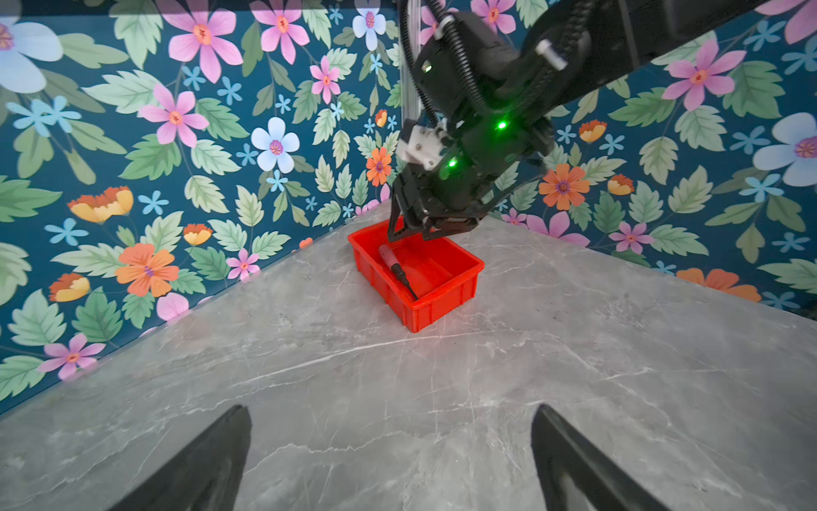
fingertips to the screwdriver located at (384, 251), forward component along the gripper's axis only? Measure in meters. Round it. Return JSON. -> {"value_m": 0.39}
